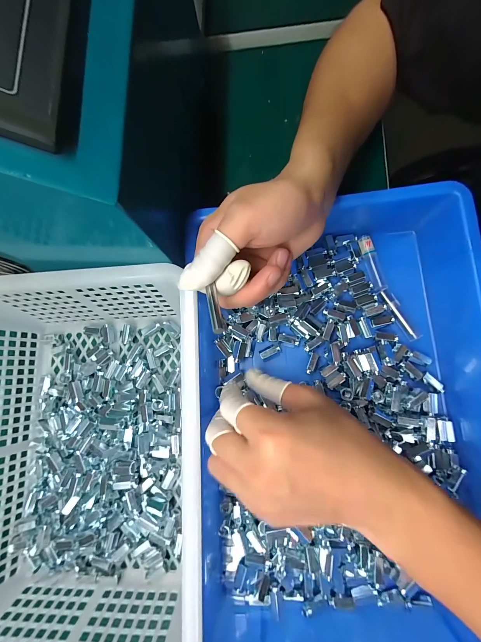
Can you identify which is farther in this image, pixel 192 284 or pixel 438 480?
pixel 438 480

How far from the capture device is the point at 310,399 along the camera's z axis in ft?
0.593

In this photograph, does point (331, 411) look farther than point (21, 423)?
No

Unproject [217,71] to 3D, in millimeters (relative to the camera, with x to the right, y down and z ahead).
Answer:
(-33, -358, 372)

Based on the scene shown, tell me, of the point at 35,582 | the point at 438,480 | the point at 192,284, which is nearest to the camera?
the point at 192,284

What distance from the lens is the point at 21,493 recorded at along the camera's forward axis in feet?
0.872

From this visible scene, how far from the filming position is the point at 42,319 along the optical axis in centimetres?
28.9

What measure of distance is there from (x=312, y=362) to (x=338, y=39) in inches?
11.55

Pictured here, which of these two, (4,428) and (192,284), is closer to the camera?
(192,284)

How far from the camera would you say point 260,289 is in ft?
0.583

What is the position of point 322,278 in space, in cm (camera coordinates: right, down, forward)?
(8.6, -4.5, 27.3)

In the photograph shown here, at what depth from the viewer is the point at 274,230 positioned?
6.32 inches

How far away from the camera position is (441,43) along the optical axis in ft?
0.683

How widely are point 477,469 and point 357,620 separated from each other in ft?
0.516

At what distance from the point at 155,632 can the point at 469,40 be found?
54.4 centimetres

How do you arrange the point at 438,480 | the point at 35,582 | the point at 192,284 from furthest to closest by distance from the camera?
the point at 35,582, the point at 438,480, the point at 192,284

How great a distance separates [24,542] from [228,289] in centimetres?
32.0

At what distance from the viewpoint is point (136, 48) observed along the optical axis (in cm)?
33.0

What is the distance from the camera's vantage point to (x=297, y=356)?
0.268m

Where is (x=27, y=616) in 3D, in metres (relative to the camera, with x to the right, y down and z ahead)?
(-0.188, 0.261, 0.229)

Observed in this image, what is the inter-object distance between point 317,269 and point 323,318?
52 mm

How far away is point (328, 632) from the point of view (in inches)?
8.01

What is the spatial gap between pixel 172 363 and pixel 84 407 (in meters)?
0.103
